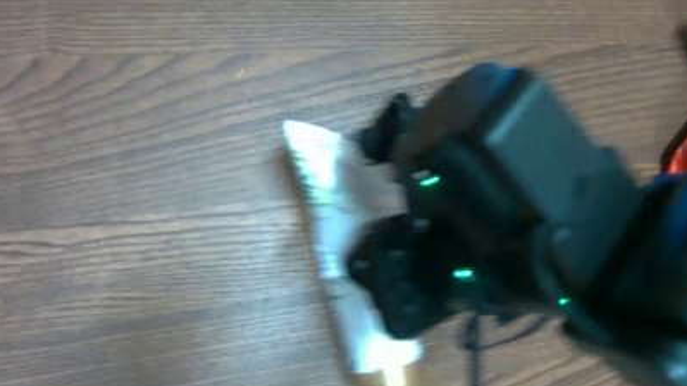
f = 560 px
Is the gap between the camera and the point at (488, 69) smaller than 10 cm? No.
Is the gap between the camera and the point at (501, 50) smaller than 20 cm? No.
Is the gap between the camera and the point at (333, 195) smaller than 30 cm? No.
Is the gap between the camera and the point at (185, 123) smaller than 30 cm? No.
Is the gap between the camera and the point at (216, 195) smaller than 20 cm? No.
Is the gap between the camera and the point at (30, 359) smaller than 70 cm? Yes.
